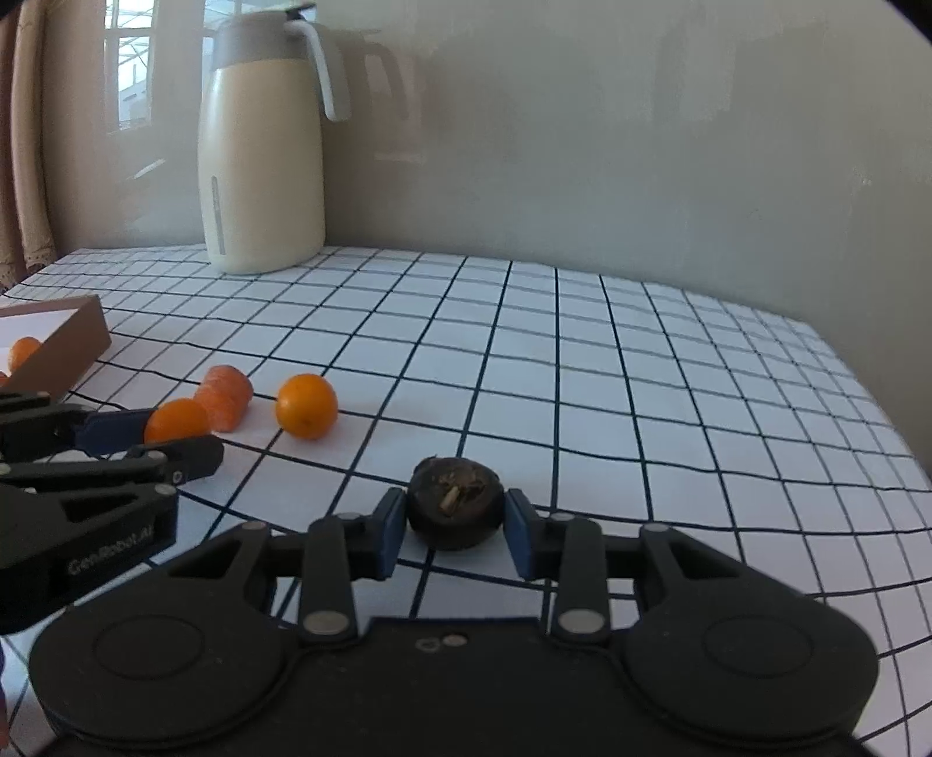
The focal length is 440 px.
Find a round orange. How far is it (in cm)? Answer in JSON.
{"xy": [306, 406], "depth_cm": 20.0}
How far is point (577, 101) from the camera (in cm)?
34.4
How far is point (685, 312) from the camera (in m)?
0.375
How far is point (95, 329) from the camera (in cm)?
25.6
